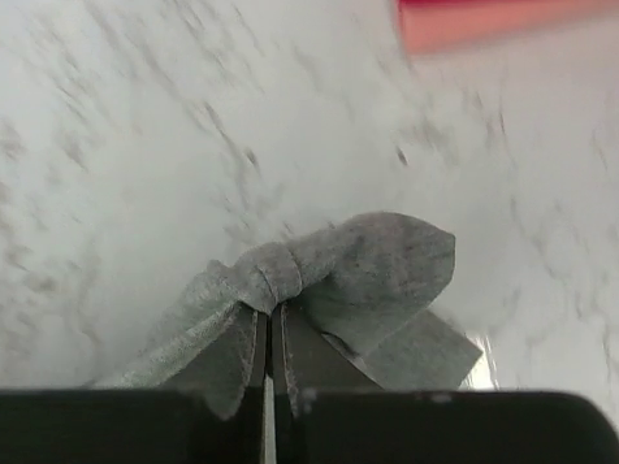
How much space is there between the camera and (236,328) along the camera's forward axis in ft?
0.35

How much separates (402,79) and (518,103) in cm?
9.3

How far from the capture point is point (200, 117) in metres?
0.47

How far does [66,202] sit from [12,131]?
0.11 metres

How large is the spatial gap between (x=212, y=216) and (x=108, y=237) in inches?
4.23

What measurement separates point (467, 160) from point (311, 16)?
19.0 cm

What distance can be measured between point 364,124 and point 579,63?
0.556ft

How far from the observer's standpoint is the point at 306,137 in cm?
44.1

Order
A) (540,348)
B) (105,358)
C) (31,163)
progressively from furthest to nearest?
(31,163) → (105,358) → (540,348)

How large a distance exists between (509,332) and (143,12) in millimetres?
443

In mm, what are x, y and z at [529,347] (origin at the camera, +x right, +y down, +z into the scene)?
(162, 85, 384)

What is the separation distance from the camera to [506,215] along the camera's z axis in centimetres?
39.9

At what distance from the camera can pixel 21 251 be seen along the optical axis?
1.609 feet

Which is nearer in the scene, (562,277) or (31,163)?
(562,277)

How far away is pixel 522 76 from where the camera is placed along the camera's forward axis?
409 mm

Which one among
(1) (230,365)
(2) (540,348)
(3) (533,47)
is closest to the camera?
(1) (230,365)

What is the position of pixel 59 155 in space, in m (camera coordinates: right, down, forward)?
(-0.253, -0.077, 0.495)

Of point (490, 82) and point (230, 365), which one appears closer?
point (230, 365)

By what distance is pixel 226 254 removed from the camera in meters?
0.44

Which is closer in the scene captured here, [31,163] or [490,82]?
[490,82]

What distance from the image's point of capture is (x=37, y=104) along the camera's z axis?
1.670 ft

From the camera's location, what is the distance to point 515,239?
0.40 m

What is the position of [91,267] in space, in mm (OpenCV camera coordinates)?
(-207, 33, 471)
